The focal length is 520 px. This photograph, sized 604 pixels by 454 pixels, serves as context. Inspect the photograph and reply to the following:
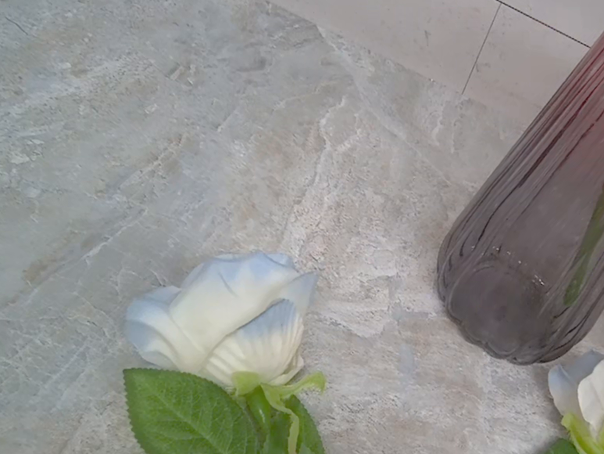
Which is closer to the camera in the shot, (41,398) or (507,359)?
(41,398)

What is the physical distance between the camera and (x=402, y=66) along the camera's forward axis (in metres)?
0.492

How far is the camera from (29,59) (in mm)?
386

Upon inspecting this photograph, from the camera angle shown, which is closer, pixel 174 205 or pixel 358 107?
pixel 174 205

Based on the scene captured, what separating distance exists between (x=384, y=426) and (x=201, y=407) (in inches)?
3.60

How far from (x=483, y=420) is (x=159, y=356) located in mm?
163

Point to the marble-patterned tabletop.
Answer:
(5, 156)

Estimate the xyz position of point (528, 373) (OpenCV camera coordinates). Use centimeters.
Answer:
(13.4, 8.1, 28.3)

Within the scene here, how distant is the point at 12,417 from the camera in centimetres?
22.7

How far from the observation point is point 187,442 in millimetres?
194

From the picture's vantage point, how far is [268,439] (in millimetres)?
213

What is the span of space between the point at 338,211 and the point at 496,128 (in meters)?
0.200

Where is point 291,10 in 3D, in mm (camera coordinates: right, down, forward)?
(-2, -180, 533)

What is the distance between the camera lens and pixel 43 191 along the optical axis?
1.025 ft

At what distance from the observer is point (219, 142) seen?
36.7 centimetres

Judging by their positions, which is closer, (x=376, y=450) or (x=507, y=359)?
(x=376, y=450)

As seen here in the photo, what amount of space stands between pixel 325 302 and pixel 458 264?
0.078 m

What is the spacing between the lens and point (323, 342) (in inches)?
10.79
